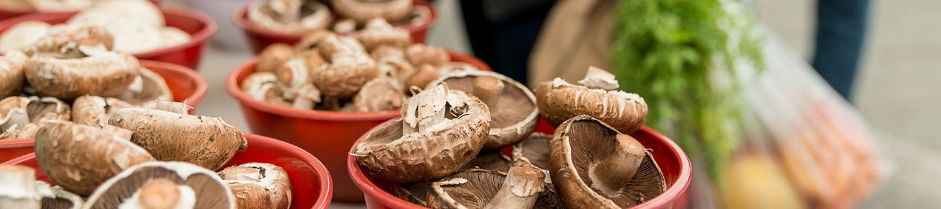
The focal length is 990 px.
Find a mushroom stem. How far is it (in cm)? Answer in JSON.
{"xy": [618, 164], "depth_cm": 65.4}
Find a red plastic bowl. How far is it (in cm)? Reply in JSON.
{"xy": [316, 125], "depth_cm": 79.0}
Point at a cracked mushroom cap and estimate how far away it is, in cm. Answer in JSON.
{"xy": [181, 136], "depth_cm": 63.0}
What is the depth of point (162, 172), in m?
0.564
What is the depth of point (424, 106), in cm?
67.0
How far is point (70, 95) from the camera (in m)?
0.760
